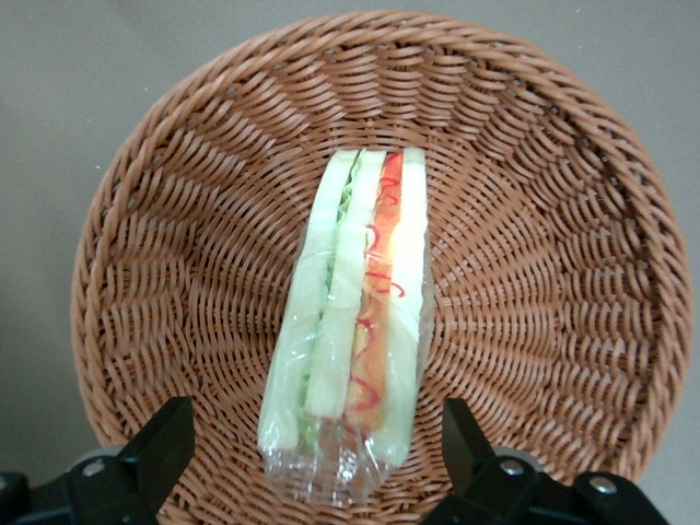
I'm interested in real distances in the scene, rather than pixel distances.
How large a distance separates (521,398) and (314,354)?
159 mm

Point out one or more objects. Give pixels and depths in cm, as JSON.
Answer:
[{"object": "basket", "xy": [176, 252], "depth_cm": 23.4}, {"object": "sandwich", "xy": [356, 317], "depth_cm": 15.0}]

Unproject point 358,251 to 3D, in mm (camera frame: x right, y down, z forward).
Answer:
(2, -7, 169)

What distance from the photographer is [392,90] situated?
0.210 m

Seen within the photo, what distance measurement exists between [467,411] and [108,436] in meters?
0.178

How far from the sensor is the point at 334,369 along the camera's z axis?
0.138 meters

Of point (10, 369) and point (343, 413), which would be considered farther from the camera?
point (10, 369)

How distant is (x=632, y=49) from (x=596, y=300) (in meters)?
0.143

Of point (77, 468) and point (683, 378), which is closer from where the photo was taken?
point (77, 468)

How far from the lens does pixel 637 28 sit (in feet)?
0.775

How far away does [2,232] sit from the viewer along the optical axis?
0.251 meters

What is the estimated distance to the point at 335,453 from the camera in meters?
0.129

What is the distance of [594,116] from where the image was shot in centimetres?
18.7

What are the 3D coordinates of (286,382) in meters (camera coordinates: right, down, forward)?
(-0.021, 0.036, 0.135)

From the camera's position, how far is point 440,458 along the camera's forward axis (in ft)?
0.822

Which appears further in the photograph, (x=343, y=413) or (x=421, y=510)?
(x=421, y=510)

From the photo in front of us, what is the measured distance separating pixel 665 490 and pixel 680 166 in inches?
7.98

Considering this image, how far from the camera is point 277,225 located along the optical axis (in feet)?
0.782
